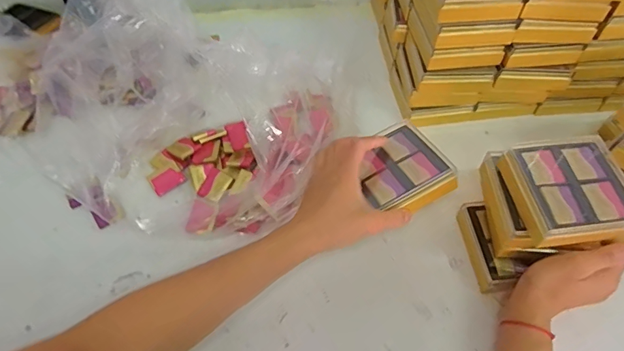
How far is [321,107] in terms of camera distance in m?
0.62

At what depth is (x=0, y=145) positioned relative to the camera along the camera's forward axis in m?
0.61

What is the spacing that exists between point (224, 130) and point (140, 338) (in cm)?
29.7

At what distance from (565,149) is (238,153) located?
1.254ft

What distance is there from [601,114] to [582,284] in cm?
34.6

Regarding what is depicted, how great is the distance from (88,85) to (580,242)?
0.54m

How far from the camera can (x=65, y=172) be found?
537 mm

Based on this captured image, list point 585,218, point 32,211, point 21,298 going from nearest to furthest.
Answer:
point 585,218, point 21,298, point 32,211

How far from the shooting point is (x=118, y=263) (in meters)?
0.50

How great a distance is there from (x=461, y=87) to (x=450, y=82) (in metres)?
0.02

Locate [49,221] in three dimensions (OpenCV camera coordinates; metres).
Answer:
(-0.316, 0.055, 0.539)

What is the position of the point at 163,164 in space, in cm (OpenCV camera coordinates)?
(-19.2, -1.5, 56.9)

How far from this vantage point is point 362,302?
1.545 ft

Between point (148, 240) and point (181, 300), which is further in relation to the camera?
point (148, 240)

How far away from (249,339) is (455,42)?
1.349ft

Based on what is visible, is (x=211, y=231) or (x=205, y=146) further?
(x=205, y=146)

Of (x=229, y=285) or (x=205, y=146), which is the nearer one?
(x=229, y=285)

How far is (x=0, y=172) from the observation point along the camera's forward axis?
0.58 meters

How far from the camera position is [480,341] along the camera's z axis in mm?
454

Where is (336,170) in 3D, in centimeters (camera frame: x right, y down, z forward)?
(2.5, -0.6, 44.1)

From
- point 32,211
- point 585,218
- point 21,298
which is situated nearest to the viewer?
point 585,218

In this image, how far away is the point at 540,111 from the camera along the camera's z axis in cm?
62.9

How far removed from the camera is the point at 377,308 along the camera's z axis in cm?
46.7
